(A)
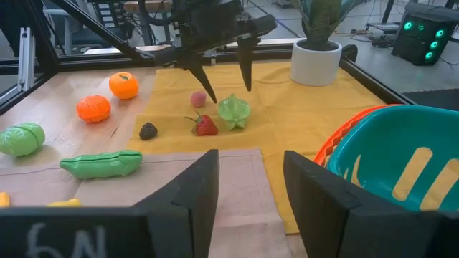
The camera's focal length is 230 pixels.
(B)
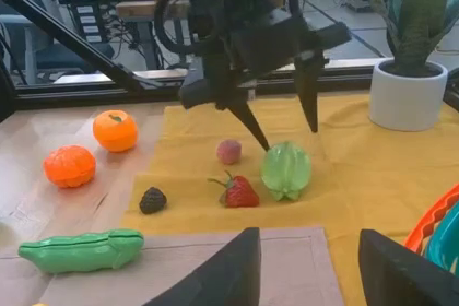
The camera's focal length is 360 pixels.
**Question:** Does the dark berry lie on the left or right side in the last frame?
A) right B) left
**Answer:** B

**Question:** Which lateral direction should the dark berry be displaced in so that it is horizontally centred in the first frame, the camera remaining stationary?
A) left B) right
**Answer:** B

